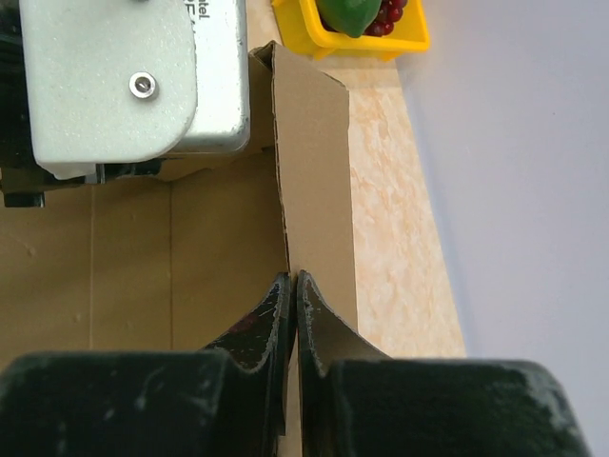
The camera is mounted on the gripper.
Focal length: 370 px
camera range to pixel [272, 62]:
142 mm
pixel [537, 29] camera distance:
457 mm
pixel [81, 168] range from camera:
96 mm
pixel [272, 62] to pixel [196, 293] straight line:
179 mm
